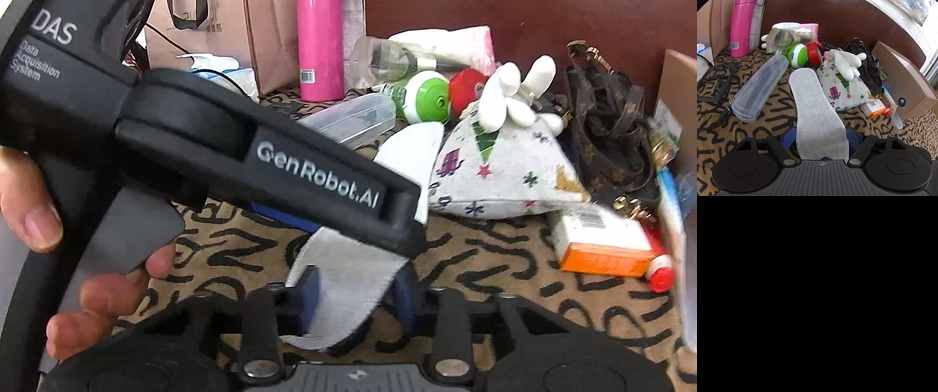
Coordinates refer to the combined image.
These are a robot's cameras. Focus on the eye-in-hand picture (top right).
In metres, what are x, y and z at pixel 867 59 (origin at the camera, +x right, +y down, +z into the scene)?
(0.119, -0.114, 0.265)

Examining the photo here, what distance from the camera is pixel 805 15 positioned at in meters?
0.25

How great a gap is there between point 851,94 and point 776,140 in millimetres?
151

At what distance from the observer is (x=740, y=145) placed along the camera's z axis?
0.232 feet

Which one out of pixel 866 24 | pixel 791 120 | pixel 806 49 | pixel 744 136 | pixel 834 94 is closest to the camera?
pixel 744 136

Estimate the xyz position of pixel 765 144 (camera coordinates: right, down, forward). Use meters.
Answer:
(-0.048, 0.036, 0.083)

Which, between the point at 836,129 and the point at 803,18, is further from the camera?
the point at 803,18

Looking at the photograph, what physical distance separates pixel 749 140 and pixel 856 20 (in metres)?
0.40

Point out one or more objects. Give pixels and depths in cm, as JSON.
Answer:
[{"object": "tan box", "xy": [907, 84], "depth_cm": 23.5}, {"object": "dark strap", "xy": [871, 70], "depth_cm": 25.3}, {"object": "grey felt insole", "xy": [815, 108], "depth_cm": 18.0}, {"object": "printed pouch", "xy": [841, 89], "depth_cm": 19.6}, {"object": "pink flask", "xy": [740, 28], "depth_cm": 18.4}, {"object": "green-white ball", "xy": [798, 55], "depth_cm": 22.7}]

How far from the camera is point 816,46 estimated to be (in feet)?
0.91

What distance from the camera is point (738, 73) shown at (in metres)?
0.19

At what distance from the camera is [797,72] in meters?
0.23

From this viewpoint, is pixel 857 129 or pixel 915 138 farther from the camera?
pixel 915 138

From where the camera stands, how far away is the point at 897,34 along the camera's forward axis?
32.3 centimetres

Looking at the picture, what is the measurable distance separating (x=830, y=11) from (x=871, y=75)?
222 mm

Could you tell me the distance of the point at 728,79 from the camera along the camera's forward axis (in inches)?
6.19

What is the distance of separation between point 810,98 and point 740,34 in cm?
26.0

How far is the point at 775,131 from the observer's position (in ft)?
0.50
